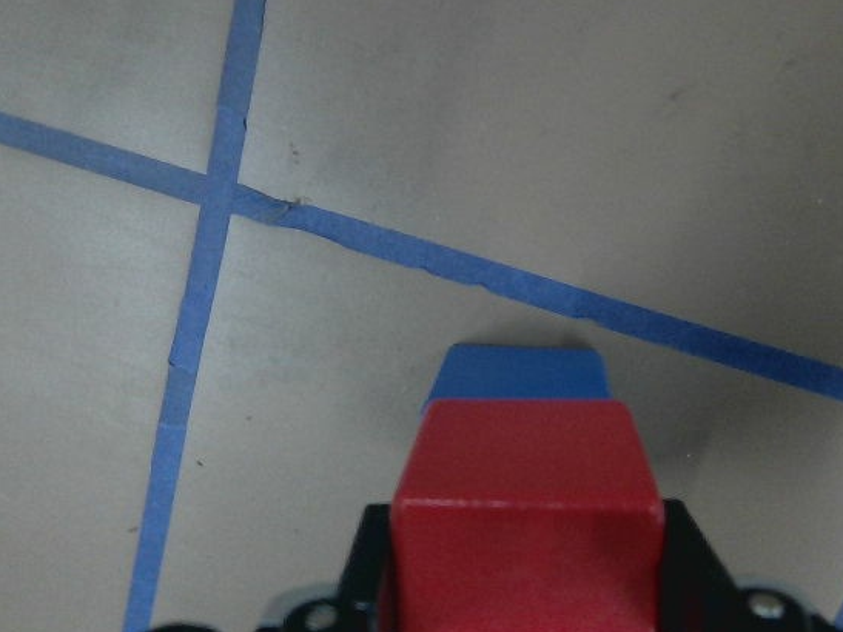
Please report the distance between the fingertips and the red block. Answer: 0.028 m from the fingertips.
